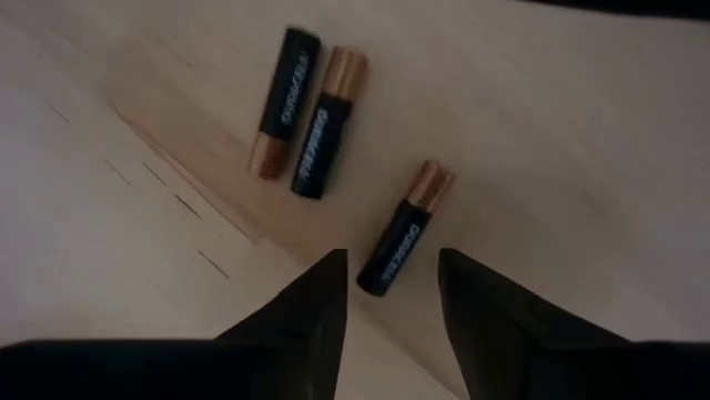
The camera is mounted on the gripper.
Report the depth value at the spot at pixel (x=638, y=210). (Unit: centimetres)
~9.7 cm
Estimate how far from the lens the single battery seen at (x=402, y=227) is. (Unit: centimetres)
~10.1 cm
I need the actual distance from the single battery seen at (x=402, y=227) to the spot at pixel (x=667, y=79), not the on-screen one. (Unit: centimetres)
~7.7 cm
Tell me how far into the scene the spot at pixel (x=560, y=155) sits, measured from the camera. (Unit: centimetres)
~9.7 cm
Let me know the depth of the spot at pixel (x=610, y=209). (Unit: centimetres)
~9.8 cm
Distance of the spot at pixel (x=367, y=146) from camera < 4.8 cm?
no
